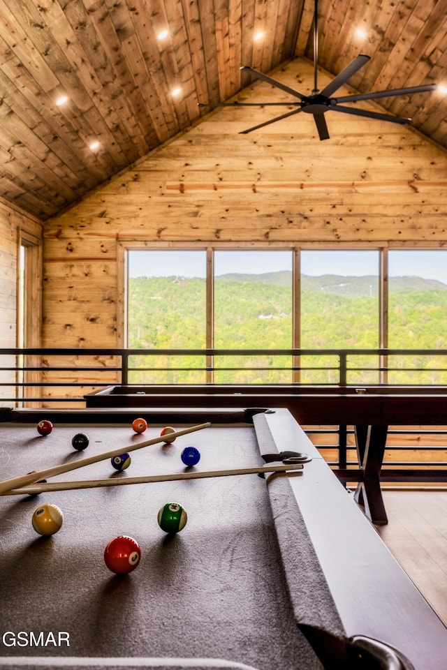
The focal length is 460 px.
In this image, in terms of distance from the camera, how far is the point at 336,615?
580 mm

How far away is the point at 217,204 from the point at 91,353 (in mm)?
2807

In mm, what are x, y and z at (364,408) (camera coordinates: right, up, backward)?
(929, -487, -3025)

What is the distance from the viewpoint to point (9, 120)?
372 cm

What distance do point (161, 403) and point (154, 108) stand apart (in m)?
3.46

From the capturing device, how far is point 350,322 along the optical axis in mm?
5902

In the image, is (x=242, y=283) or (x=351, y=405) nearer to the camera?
(x=351, y=405)

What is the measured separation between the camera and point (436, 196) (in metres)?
5.79

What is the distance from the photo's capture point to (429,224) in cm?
579

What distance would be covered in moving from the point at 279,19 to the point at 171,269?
299 centimetres

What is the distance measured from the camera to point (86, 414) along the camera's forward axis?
213 cm

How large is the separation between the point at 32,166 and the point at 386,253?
13.9 ft

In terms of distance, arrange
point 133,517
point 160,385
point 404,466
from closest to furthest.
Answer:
point 133,517, point 160,385, point 404,466

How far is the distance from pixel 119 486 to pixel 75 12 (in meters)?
3.32

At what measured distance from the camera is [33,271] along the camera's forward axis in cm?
568

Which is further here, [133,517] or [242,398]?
[242,398]

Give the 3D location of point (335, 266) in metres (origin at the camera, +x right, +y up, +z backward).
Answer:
(1.45, 0.88, -5.92)

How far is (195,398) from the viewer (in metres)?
3.12

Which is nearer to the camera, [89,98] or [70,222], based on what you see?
[89,98]

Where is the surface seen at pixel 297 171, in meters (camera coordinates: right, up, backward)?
(0.93, 2.08, -5.81)

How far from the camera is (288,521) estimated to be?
0.88 meters

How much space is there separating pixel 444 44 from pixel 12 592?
5.13 meters

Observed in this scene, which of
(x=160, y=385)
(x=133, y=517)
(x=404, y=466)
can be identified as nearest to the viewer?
(x=133, y=517)
